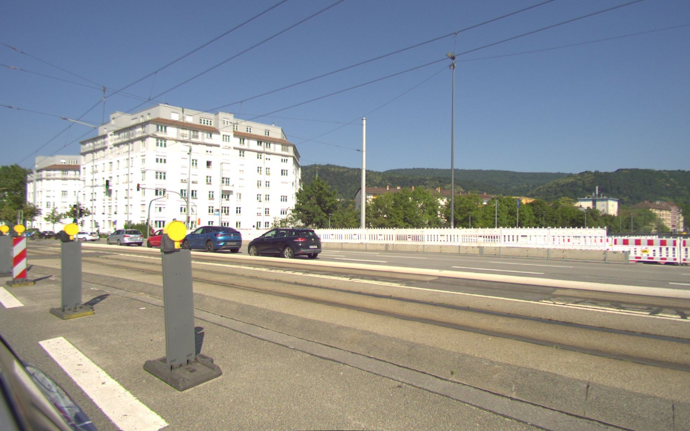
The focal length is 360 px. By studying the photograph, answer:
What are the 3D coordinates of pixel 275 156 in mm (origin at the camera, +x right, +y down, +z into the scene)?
(-13935, -12139, 77381)

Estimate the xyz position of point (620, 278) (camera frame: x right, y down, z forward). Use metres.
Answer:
(7.92, 1.77, 10.13)

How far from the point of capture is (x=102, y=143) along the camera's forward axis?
7391 centimetres

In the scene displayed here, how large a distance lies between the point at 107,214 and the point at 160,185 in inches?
673

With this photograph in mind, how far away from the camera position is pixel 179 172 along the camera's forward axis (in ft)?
214

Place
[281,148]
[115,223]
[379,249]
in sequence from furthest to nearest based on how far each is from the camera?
1. [281,148]
2. [115,223]
3. [379,249]

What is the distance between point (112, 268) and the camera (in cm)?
1176

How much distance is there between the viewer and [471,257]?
19039 mm

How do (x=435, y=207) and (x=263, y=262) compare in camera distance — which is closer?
(x=263, y=262)

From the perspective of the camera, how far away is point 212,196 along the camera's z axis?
7086cm

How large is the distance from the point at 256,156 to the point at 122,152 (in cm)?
2479

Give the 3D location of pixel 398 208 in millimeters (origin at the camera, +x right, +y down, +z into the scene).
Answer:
(11402, -1193, 69633)

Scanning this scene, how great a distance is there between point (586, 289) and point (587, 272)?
541 centimetres

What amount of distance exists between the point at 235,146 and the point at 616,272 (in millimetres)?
68865

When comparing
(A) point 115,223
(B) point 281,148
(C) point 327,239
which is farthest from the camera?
(B) point 281,148

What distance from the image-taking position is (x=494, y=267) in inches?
538

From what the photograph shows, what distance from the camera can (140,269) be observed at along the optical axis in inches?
446

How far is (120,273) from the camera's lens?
34.0 feet

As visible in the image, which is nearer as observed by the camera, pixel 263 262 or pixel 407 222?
pixel 263 262

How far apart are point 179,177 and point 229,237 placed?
5080 cm

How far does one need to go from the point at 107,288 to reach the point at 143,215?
61900 millimetres

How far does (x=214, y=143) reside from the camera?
69306mm

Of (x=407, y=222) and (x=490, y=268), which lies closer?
(x=490, y=268)
